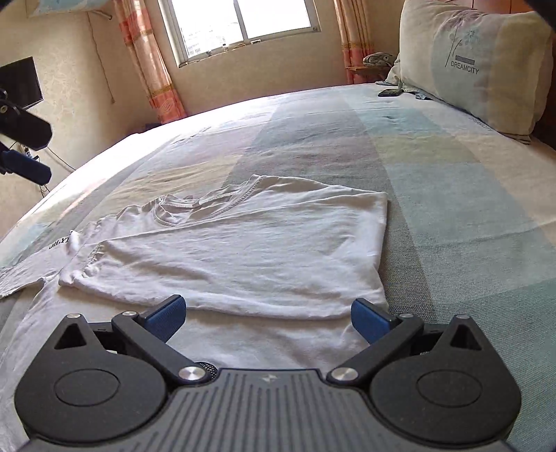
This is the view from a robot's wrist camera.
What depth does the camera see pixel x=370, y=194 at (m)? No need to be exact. about 0.3m
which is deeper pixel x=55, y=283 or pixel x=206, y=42 pixel x=206, y=42
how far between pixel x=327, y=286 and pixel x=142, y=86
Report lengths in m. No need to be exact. about 2.9m
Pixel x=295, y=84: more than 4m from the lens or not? no
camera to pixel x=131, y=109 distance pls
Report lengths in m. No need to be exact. about 2.3m
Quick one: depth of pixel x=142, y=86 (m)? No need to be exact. about 2.1m
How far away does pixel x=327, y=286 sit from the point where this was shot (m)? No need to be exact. about 0.2m
